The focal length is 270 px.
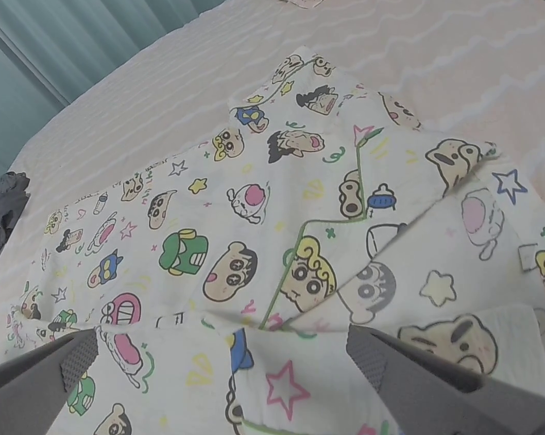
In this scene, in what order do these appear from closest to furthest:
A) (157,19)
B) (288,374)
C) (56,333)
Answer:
1. (288,374)
2. (56,333)
3. (157,19)

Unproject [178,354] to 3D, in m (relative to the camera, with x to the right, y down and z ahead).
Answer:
(-0.062, 0.096, 0.166)

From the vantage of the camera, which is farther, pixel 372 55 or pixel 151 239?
pixel 372 55

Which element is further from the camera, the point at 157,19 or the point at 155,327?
the point at 157,19

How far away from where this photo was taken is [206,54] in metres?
0.555

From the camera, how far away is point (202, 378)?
0.154 metres

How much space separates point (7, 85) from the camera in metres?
1.030

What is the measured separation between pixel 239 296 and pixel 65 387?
5.48 inches

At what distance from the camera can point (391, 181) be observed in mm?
180

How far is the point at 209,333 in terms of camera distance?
167mm

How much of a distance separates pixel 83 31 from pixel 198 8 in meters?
0.665

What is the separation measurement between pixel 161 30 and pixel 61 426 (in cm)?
166.2

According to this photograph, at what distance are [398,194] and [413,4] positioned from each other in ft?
1.327

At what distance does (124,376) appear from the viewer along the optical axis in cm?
17.2

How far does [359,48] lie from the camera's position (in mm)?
329

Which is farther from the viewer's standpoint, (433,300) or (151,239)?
(151,239)

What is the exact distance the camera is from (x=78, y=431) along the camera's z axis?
0.500 ft

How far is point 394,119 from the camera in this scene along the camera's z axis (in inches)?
8.22

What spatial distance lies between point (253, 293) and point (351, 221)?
8.5 centimetres

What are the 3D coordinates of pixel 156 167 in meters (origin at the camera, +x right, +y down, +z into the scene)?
(-0.156, -0.069, 0.336)

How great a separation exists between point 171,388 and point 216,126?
306 mm

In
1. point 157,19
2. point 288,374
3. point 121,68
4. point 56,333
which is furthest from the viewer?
point 157,19

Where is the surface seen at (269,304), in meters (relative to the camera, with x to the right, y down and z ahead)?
(-0.001, 0.057, 0.173)
